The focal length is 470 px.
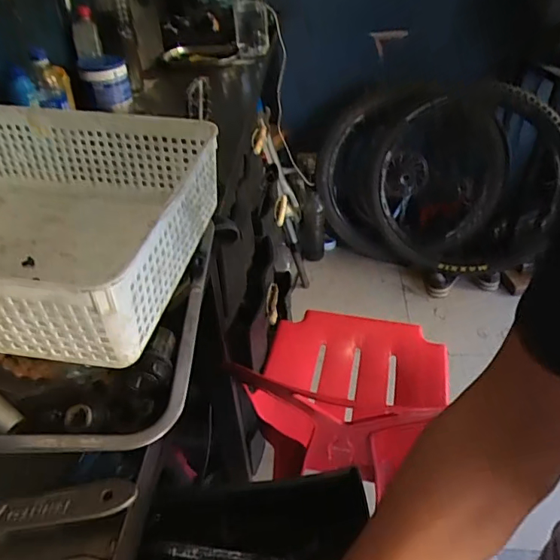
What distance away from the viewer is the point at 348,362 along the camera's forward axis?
1.06 m

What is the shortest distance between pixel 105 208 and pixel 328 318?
27.86 inches

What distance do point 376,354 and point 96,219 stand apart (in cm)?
73.9

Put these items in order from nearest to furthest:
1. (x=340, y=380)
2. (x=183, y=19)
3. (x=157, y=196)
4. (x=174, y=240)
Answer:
(x=174, y=240) < (x=157, y=196) < (x=340, y=380) < (x=183, y=19)

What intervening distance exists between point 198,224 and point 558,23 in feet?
4.64

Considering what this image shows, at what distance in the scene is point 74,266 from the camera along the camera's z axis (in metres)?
0.41

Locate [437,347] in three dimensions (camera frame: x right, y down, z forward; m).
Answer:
(0.339, 0.145, 1.017)

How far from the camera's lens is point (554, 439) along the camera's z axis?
12.22 inches

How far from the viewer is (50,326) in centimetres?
30.4

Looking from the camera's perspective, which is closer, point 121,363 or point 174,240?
point 121,363

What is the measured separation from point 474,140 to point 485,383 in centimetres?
153.8

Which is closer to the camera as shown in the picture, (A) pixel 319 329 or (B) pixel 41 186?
(B) pixel 41 186

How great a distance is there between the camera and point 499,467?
31.8 cm

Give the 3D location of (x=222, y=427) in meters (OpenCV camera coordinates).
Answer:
(-0.132, 0.340, 1.088)

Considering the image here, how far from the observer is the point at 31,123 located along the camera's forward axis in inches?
18.76

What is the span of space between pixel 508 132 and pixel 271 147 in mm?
854

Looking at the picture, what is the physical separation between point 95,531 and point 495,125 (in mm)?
1689

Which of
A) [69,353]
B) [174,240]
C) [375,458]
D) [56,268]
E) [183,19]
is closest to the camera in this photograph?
[69,353]

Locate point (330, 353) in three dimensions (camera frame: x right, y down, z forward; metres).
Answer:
(0.114, 0.165, 1.061)

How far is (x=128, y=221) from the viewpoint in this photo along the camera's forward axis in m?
0.46

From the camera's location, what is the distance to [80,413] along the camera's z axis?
0.36 metres

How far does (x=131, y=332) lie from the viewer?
0.31 meters
